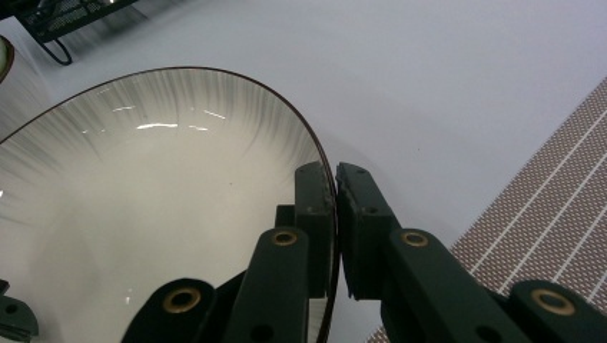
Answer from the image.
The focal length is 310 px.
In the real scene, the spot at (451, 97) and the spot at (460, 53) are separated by 2.0 inches, point to point.
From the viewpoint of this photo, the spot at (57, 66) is 10.9 inches away.
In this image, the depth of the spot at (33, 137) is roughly 6.6 inches.
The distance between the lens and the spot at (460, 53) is 9.0 inches.
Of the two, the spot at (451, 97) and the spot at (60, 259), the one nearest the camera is the spot at (60, 259).
